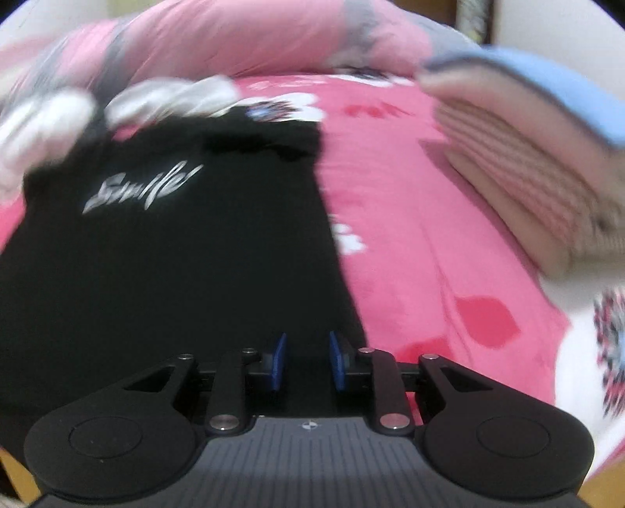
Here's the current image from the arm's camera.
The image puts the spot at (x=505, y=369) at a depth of 14.4cm.
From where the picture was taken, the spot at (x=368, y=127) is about 40.9cm away.
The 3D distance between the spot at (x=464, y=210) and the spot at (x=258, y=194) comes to 20.4cm.
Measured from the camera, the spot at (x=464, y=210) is 26.0cm away.
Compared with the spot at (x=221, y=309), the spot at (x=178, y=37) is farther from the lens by 31.8cm.
